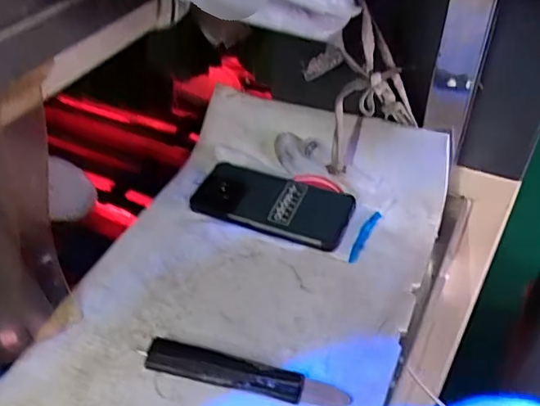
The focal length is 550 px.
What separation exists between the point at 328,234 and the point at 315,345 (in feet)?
0.397

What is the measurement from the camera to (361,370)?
1.509 ft

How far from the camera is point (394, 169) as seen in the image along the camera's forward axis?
58.9 cm

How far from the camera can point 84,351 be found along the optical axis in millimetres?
469

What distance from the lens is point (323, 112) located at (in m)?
0.631

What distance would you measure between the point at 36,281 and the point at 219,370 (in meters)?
0.174

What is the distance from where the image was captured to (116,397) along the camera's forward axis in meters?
0.435

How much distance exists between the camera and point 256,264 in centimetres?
54.1

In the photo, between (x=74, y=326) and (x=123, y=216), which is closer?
(x=74, y=326)

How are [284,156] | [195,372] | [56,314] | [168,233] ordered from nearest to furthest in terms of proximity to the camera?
1. [195,372]
2. [56,314]
3. [168,233]
4. [284,156]

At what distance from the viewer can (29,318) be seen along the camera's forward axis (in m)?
0.470

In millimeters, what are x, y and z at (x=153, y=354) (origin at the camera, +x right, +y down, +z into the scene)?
(-97, 126, 457)

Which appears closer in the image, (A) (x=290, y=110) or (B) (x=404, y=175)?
(B) (x=404, y=175)

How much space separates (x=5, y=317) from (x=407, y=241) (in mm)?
383

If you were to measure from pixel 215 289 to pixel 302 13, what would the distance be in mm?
262

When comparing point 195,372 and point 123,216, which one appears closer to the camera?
point 195,372

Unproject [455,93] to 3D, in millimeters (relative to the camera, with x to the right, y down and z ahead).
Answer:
(262, -154, 776)

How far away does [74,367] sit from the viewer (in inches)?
18.01

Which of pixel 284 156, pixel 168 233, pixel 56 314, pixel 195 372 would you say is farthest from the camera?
pixel 284 156

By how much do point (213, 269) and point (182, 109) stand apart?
0.343 metres

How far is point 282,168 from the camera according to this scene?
24.94 inches

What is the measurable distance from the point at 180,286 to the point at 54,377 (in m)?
0.132

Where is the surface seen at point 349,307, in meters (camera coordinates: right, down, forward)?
(0.073, 0.096, 0.504)
